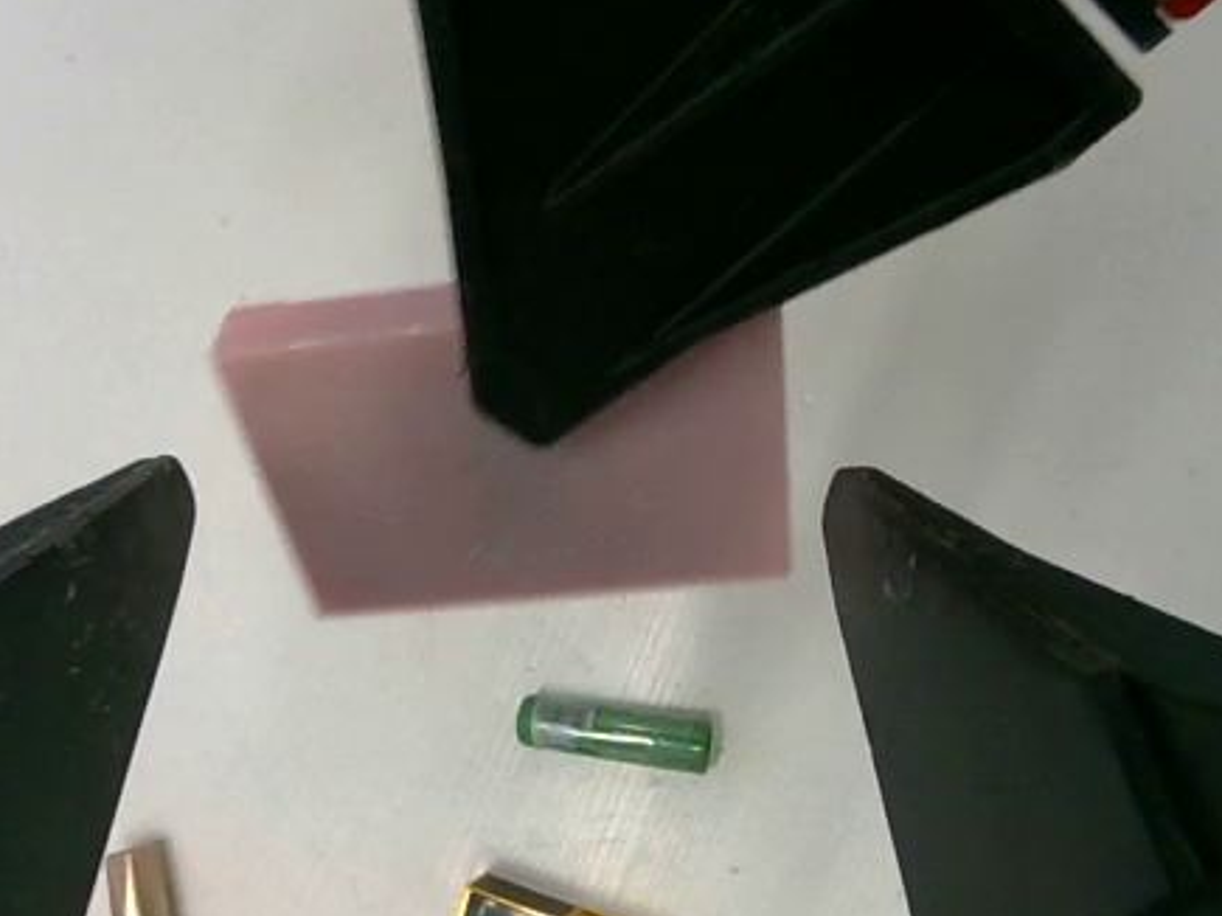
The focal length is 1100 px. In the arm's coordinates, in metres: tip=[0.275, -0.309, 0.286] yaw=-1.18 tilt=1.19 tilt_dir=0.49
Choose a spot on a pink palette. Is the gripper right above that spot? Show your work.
Pink palette: pixel (411, 501)
Going straight down, the gripper lands at: (507, 488)
Error right in the picture: about -0.014 m
Error up in the picture: about -0.002 m
Picture right, in the arm's axes = (cos(yaw), sin(yaw)) = (cos(-1.18), sin(-1.18)) = (0.381, -0.925)
Picture up, in the arm's axes = (-sin(yaw), cos(yaw)) = (0.925, 0.381)
Move = error right * picture right + error up * picture up = -0.014 * (0.381, -0.925) + (-0.002) * (0.925, 0.381) = (-0.007, 0.012) m
Target = tip + move = (0.275, -0.309) + (-0.007, 0.012) = (0.268, -0.297) m
Length of the move = sqrt((-0.007)^2 + 0.012^2) = 0.014 m
Lined up (within 0.02 m)? 0.014 < 0.02, so yes
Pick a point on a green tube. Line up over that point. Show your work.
Green tube: pixel (675, 740)
Going straight down, the gripper lands at: (507, 488)
Error right in the picture: about -0.010 m, after correcting for the viewing angle (in raw pixels, the point is right of the landing spot)
Error up in the picture: about -0.041 m
Picture right, in the arm's axes = (cos(yaw), sin(yaw)) = (cos(-1.18), sin(-1.18)) = (0.381, -0.925)
Picture up, in the arm's axes = (-sin(yaw), cos(yaw)) = (0.925, 0.381)
Move = error right * picture right + error up * picture up = -0.010 * (0.381, -0.925) + (-0.041) * (0.925, 0.381) = (-0.042, -0.006) m
Target = tip + move = (0.275, -0.309) + (-0.042, -0.006) = (0.233, -0.315) m
Length of the move = sqrt((-0.042)^2 + (-0.006)^2) = 0.042 m
Lined up to begin with (within 0.02 m)? 0.042 >= 0.02, so no
